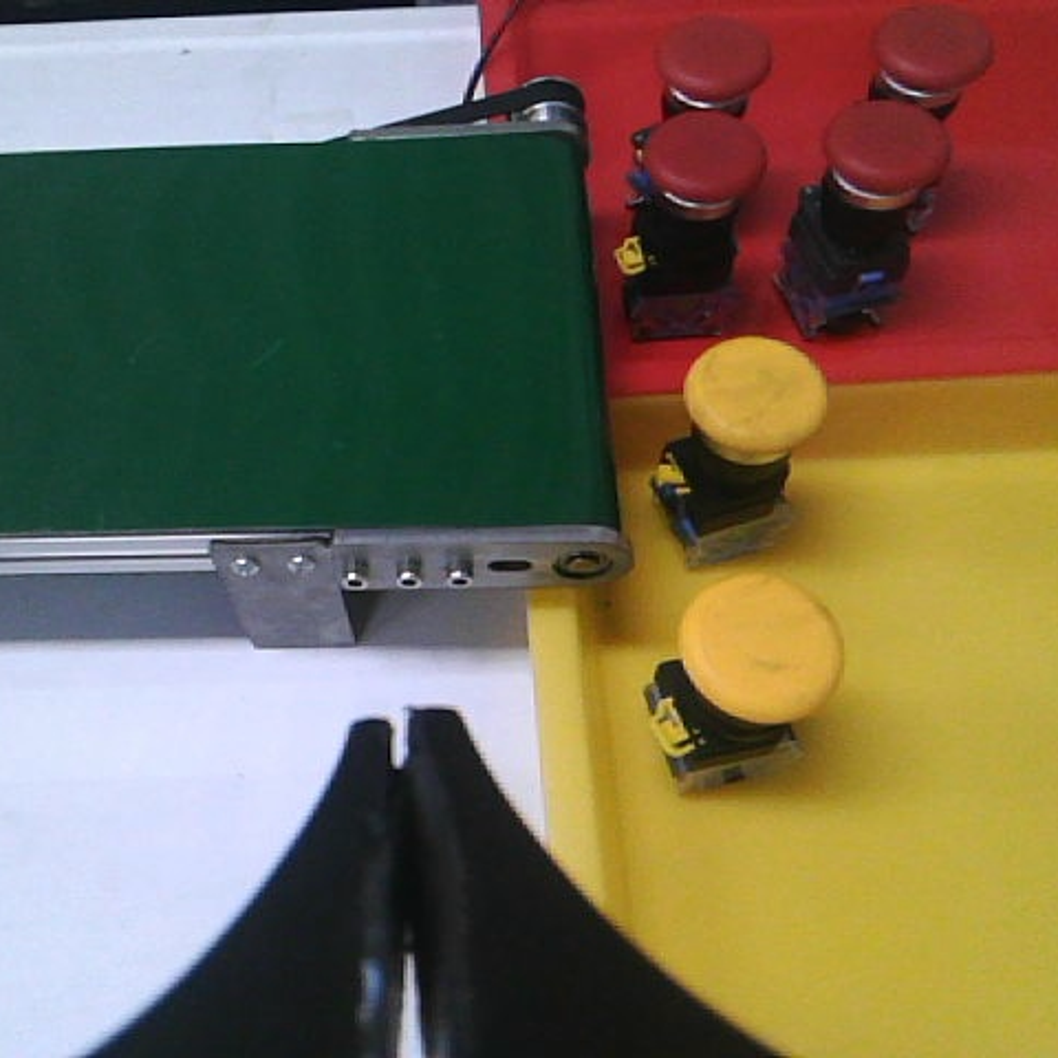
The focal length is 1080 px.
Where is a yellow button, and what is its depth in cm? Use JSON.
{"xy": [759, 640], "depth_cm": 26.3}
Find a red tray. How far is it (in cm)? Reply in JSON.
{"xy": [1008, 281], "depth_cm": 40.4}
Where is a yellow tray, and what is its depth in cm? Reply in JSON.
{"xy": [884, 898], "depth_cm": 30.2}
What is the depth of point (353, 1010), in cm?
6.5
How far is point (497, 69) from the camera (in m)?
0.441
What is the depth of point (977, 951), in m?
0.294
